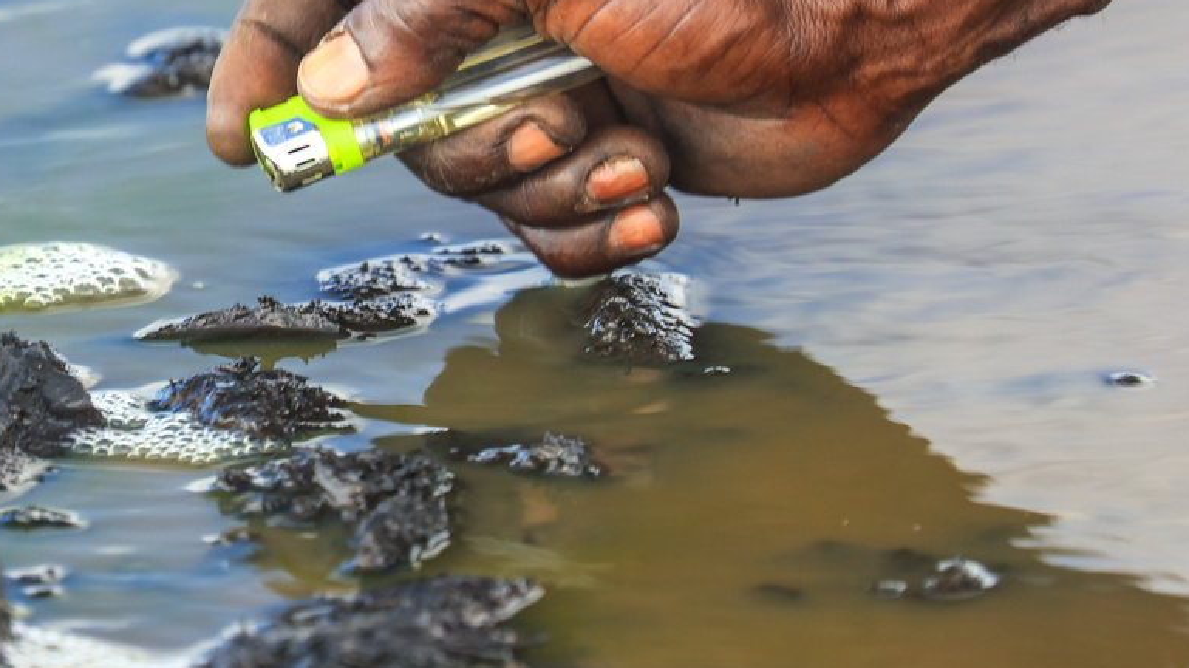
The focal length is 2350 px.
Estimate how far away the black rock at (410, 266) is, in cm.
266.2
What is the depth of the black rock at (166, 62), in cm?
323.0
